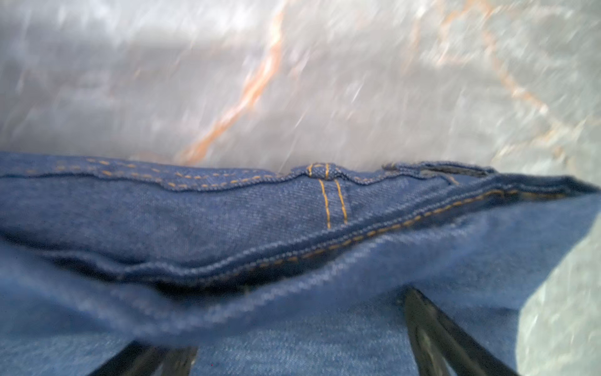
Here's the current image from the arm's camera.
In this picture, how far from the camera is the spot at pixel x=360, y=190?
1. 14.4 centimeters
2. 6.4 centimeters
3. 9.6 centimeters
3. 9.6 centimeters

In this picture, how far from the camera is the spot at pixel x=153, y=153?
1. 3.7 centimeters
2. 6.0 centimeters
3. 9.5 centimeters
3. 9.5 centimeters

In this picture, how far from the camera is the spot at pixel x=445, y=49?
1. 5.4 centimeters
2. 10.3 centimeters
2. 10.3 centimeters

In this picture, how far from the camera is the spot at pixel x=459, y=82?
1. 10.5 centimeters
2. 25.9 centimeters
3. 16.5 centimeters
1. 10.5 centimeters

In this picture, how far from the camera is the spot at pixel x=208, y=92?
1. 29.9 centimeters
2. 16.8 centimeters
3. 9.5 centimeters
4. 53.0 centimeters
3. 9.5 centimeters

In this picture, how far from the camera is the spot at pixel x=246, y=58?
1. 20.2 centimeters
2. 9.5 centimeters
2. 9.5 centimeters

